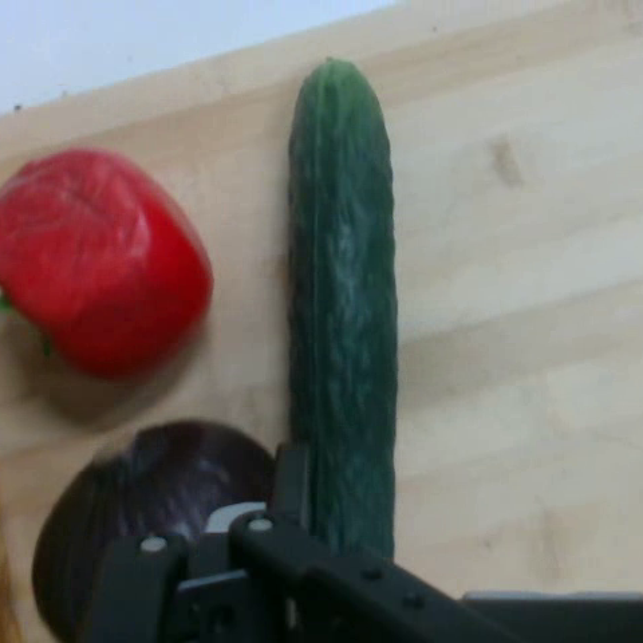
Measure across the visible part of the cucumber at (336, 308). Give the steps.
Actual size ≈ 3.8 cm
Edge pixels: (290, 308), (397, 308)
Size in the image = 397 − 290 = 107 px
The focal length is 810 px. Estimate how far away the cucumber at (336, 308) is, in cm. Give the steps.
Distance from the camera = focal length × actual size ÷ size in the image = 810 × 3.8 ÷ 107 = 28.8 cm
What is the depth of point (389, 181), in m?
0.299
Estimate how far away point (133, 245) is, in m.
0.266
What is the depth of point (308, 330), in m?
0.279
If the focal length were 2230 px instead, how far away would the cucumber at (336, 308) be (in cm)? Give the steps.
Distance from the camera = focal length × actual size ÷ size in the image = 2230 × 3.8 ÷ 107 = 79.2 cm
